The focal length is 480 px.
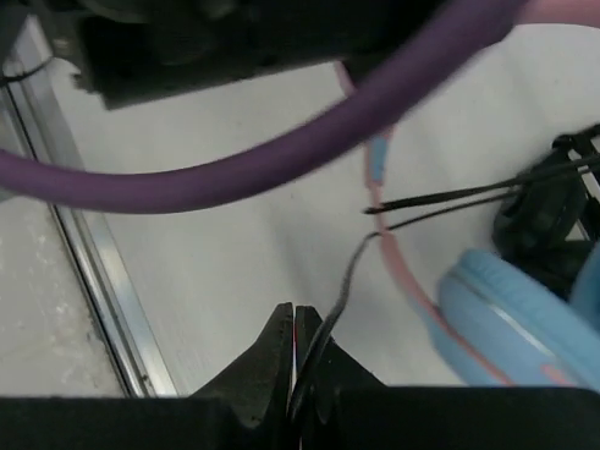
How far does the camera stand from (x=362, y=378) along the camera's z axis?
8.7cm

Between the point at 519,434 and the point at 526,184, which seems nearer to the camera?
the point at 519,434

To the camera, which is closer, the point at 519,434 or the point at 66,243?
the point at 519,434

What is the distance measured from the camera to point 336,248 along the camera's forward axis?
439 millimetres

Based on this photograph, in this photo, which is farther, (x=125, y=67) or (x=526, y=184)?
(x=526, y=184)

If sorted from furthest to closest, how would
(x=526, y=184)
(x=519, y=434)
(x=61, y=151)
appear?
(x=61, y=151), (x=526, y=184), (x=519, y=434)

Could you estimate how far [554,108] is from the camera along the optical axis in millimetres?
480

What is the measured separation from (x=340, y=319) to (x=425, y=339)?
7.9 centimetres

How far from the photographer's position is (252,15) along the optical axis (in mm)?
138

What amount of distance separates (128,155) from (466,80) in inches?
13.17

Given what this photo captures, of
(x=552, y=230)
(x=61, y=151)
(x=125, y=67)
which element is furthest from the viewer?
(x=61, y=151)

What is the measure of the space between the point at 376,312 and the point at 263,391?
0.365m

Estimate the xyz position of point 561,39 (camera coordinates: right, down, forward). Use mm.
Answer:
(269, -190, 495)

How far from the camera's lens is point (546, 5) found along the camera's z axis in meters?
0.232

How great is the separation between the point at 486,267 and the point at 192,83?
146 millimetres

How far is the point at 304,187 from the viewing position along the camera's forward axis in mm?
448

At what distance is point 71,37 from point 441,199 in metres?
0.378

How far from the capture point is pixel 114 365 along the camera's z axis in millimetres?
405

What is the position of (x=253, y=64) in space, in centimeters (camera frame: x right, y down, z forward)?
(-1.5, -5.1, 15.5)

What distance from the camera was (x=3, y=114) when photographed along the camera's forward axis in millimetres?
437

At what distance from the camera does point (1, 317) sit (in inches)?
15.86

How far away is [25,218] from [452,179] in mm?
392

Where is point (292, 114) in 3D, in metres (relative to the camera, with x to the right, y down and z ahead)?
(-0.007, -0.105, 0.460)
